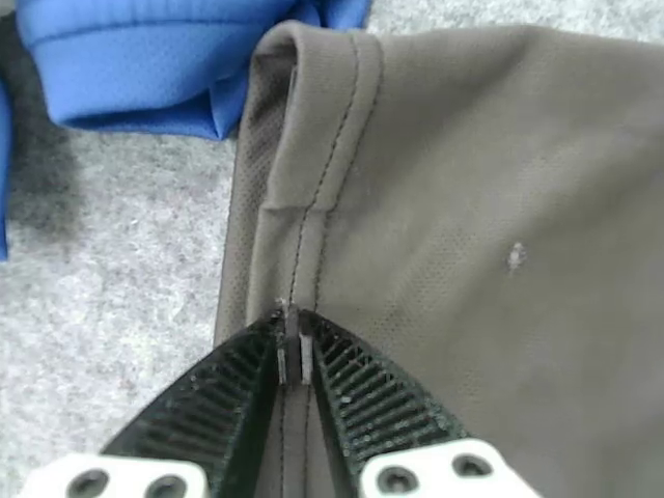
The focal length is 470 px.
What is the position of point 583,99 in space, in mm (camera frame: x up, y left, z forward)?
(38, -69, 124)

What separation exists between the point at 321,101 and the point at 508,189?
5.4 centimetres

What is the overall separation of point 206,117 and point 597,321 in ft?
0.384

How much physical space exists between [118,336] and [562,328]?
0.398 feet

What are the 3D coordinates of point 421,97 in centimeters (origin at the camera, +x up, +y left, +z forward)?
(3.7, -2.5, 11.8)

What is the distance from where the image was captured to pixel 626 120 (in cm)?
12.4

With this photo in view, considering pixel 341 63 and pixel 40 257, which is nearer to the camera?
pixel 341 63

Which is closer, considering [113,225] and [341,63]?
[341,63]

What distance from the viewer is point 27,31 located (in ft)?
0.328

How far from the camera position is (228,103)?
119 mm

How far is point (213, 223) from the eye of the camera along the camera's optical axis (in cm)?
13.0

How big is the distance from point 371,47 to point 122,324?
0.097m

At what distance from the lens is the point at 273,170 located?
0.383ft

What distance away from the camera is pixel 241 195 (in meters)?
0.120

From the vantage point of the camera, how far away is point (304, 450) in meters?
0.125

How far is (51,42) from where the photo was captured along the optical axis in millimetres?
99

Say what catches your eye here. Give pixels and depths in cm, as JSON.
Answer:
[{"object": "crumpled blue shirt", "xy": [157, 61], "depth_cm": 9.9}, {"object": "olive-brown shirt", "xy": [467, 208], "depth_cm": 12.5}]
